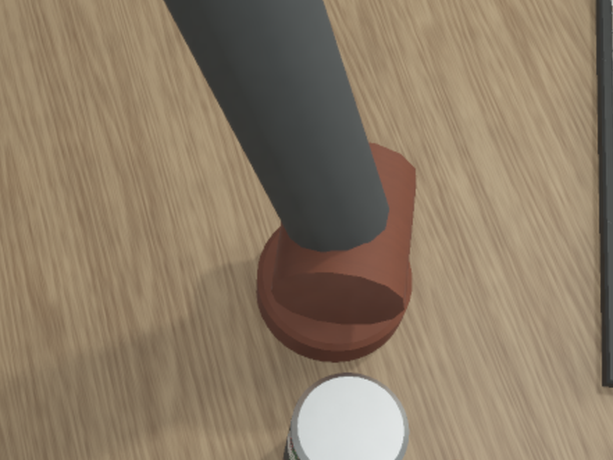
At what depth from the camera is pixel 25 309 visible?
0.752 metres

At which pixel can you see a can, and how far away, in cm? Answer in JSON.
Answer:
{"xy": [344, 444], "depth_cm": 61.4}

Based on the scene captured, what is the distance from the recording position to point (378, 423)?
24.45 inches

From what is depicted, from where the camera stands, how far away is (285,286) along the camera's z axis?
0.652 meters

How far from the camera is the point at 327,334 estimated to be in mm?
724

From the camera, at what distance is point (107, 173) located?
0.807 m

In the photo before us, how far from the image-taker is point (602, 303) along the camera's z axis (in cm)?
78.1
